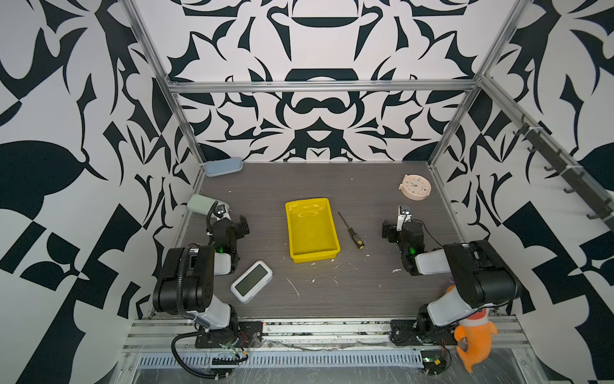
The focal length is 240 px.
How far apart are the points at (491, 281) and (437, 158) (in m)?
0.886
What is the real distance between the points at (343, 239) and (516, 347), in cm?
60.6
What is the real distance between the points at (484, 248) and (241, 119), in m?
0.991
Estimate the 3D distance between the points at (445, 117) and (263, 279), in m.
1.018
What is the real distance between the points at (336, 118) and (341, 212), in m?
0.424
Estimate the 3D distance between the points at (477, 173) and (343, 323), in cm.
76.3
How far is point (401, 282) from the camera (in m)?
0.864
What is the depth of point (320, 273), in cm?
87.8
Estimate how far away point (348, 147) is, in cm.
121.9
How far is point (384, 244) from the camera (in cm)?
92.2
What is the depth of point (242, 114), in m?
1.067
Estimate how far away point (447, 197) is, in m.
1.162
